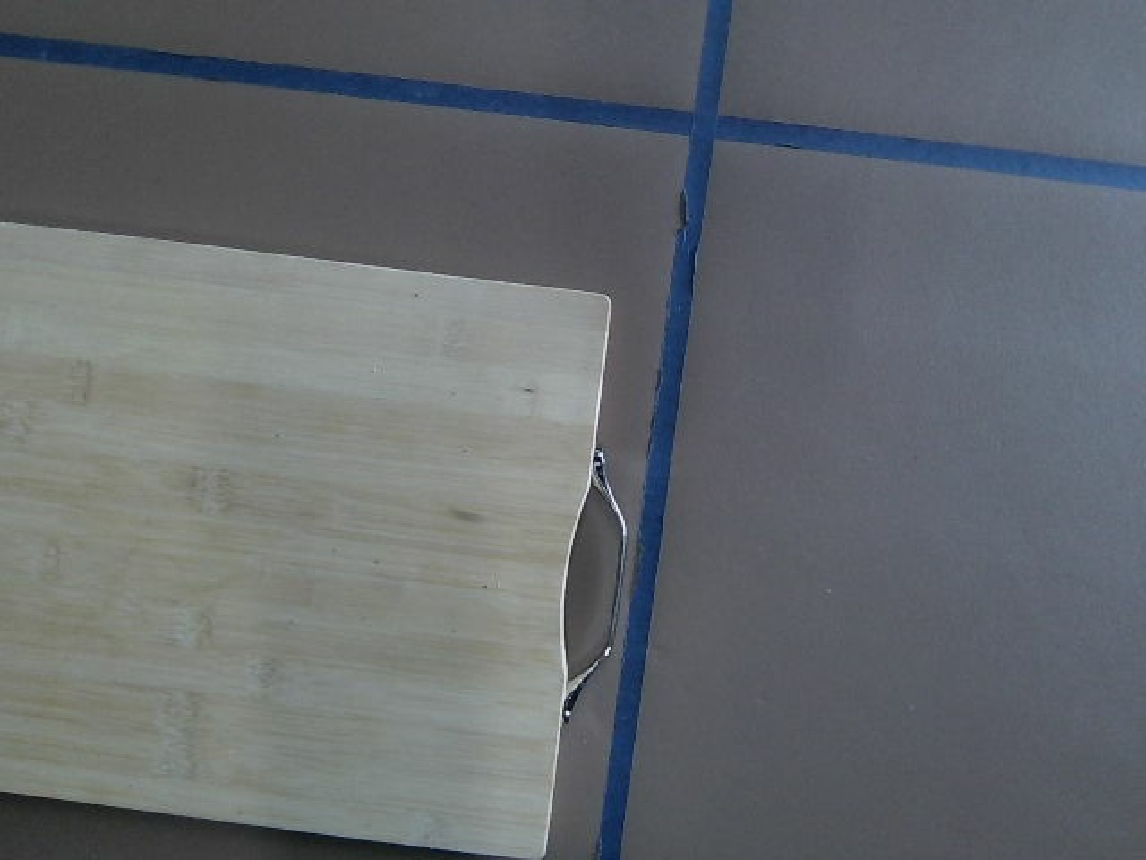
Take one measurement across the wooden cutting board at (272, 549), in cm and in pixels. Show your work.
Actual size ≈ 24.4 cm
Edge pixels: (240, 822), (306, 260)
Size in the image = √((306 − 240)² + (822 − 260)²) = 566 px
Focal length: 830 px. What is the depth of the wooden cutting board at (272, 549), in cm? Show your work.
Depth = focal length × actual size / size in the image = 830 × 24.4 / 566 = 35.8 cm
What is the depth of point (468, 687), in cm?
35.5
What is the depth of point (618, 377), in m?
0.361
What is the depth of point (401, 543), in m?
0.352
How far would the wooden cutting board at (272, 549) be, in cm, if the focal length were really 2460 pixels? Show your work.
Depth = focal length × actual size / size in the image = 2460 × 24.4 / 566 = 106.0 cm
